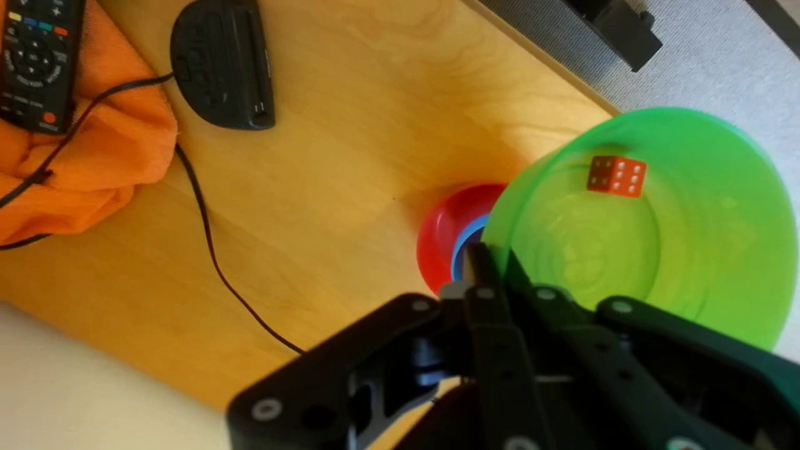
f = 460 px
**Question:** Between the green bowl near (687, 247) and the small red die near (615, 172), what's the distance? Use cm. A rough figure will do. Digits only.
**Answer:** 5

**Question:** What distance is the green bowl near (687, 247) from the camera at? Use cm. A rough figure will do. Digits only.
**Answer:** 20

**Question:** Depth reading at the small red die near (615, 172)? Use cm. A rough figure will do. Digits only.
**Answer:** 19

